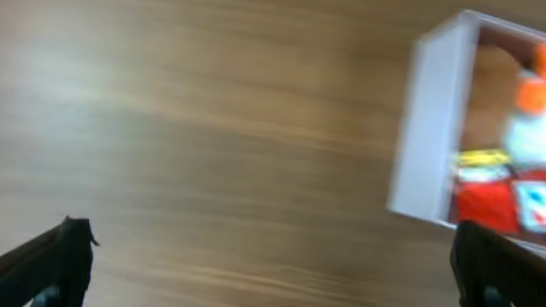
Query: Estimate the brown plush's real width, not how big it looks in the image.
Result: 0.039 m
Query: How long is the brown plush at its longest point?
Result: 0.096 m
Query: Distance of the brown plush from the lens?
Result: 0.342 m
